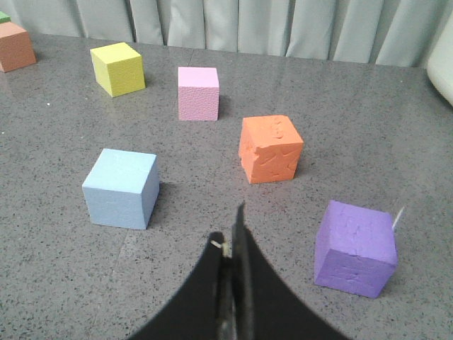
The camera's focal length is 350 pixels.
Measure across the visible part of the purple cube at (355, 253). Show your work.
Actual span ≈ 8.0 cm
Edges: (347, 291), (366, 209)
Span in pixels = √((366 - 347)² + (291 - 209)²) = 84 px
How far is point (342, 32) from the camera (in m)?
0.698
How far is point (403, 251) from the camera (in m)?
0.377
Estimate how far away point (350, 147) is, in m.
0.513
